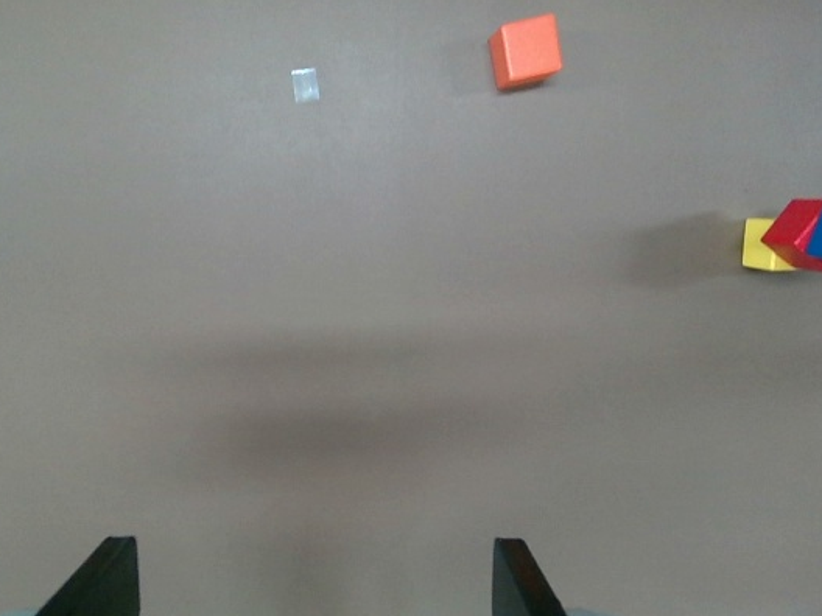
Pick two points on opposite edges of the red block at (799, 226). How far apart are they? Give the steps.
Physical span ≈ 6.4 cm
Edges: (799, 199), (799, 268)
Span in pixels = 268 − 199 = 69 px
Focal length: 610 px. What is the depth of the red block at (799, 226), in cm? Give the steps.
Depth = focal length × physical span / span in pixels = 610 × 6.4 / 69 = 56.6 cm
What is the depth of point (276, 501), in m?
0.687
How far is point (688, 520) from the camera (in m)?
0.697
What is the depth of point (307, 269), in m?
0.632
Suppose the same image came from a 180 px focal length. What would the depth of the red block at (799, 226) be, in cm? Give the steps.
Depth = focal length × physical span / span in pixels = 180 × 6.4 / 69 = 16.7 cm
